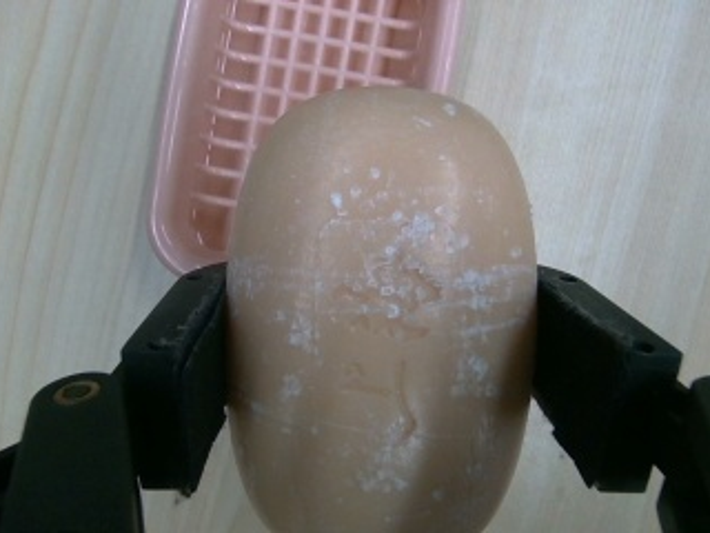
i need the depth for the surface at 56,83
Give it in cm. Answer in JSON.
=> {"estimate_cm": 17.3}
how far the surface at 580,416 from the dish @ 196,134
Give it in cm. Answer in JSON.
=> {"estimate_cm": 13.3}
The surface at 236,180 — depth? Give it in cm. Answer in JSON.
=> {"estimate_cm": 16.5}
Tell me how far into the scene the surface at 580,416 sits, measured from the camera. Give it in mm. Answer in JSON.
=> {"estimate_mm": 78}
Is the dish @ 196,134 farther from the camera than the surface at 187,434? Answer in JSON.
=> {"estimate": true}
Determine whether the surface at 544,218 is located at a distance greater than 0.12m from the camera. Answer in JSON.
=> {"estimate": true}
